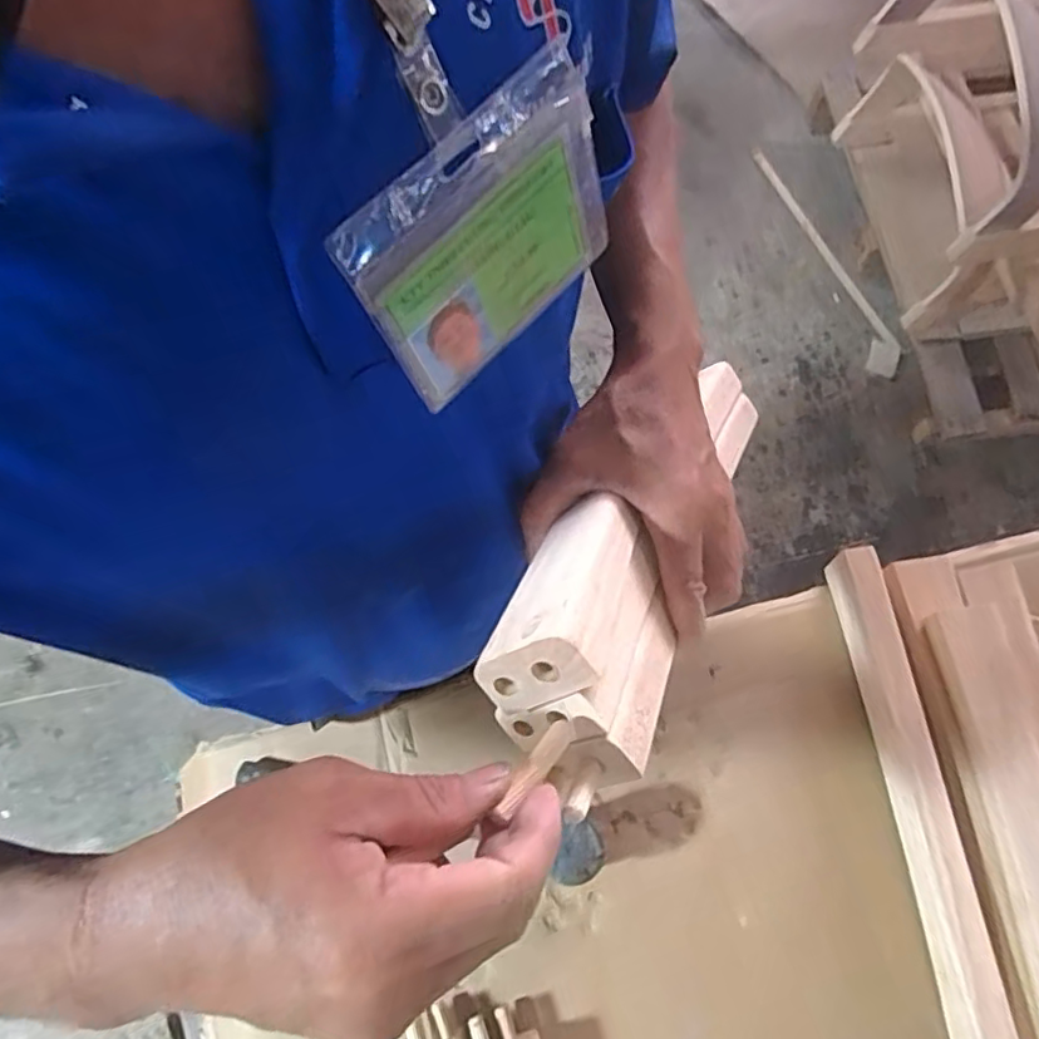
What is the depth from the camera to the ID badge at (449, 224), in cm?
24.7
